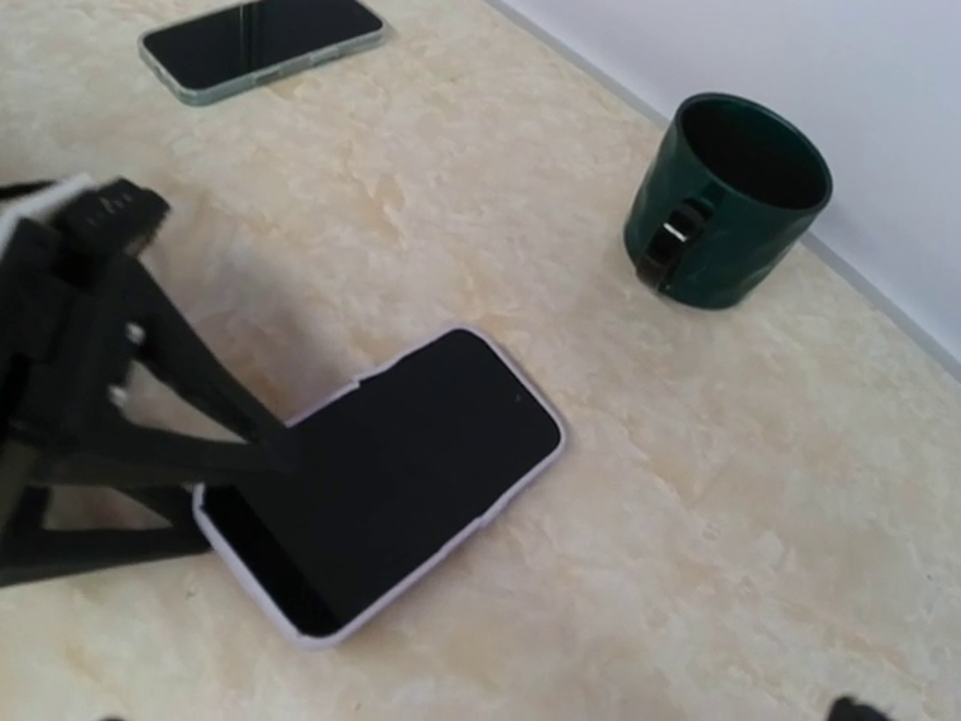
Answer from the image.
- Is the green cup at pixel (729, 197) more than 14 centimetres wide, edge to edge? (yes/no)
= no
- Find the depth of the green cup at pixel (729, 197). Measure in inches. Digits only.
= 13.3
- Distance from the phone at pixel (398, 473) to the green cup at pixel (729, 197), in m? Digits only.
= 0.194
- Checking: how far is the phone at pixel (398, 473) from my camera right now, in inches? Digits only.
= 11.9
